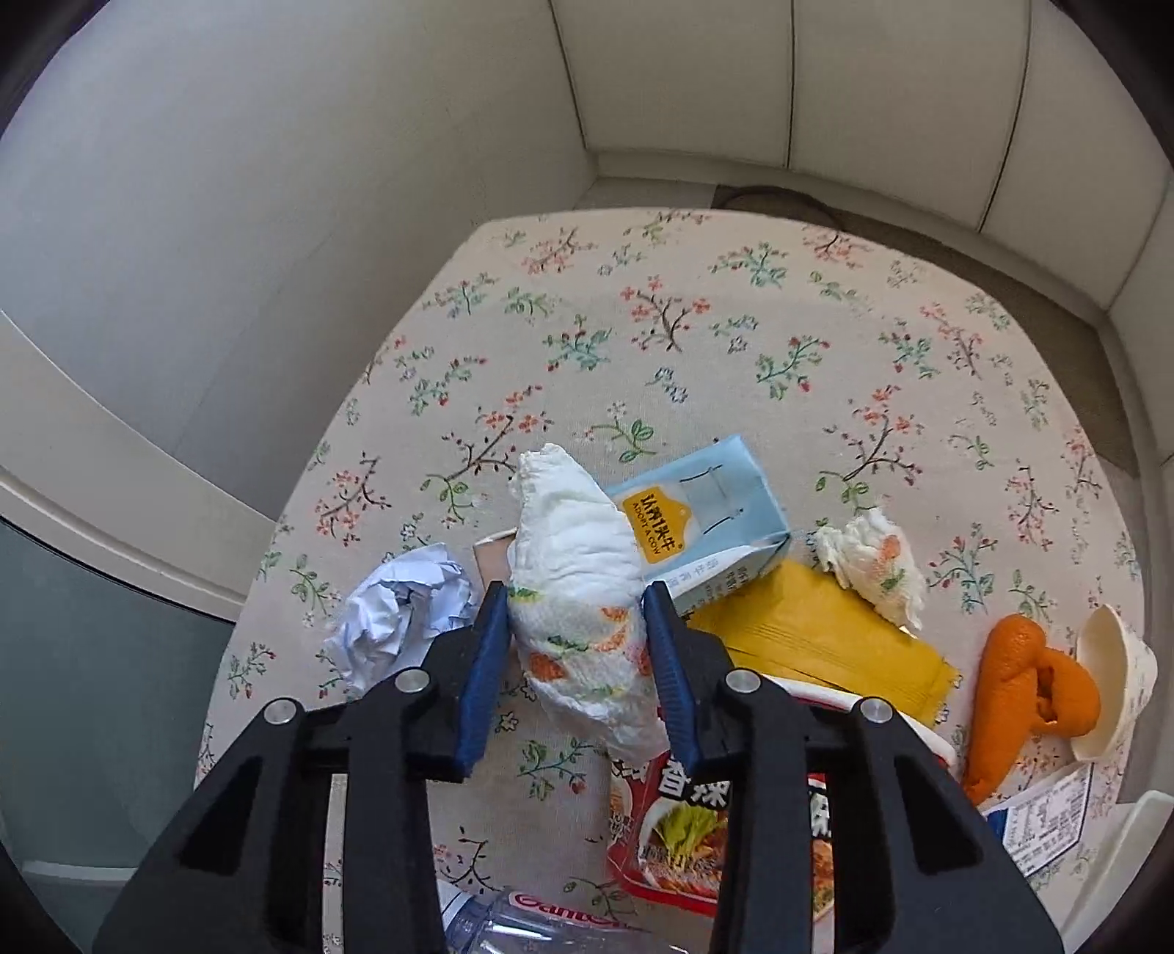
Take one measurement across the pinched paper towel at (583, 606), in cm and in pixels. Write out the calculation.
Physical span ≈ 3.4 cm
Edges: (511, 616), (641, 599)
Span in the image = √((641 - 511)² + (616 - 599)²) = 131 px
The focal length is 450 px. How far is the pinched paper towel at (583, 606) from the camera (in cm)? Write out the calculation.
Distance = focal length × physical span / span in the image = 450 × 3.4 / 131 = 11.7 cm
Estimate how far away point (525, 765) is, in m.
0.168
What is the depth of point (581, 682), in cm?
10.8
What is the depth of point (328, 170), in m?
0.306
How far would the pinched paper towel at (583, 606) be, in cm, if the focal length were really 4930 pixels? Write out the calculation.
Distance = focal length × physical span / span in the image = 4930 × 3.4 / 131 = 128.0 cm
